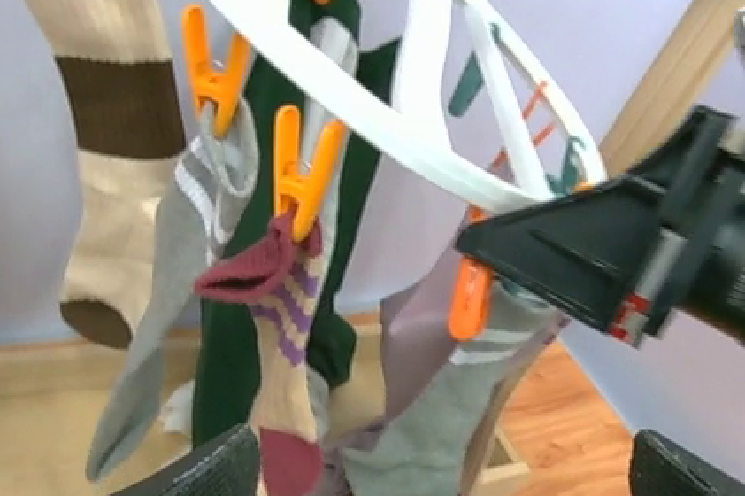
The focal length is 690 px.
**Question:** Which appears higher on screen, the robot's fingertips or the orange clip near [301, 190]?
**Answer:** The orange clip near [301, 190].

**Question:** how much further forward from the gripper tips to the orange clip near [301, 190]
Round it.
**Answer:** About 0.17 m.

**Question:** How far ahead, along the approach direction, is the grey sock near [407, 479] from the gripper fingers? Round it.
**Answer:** About 0.17 m.

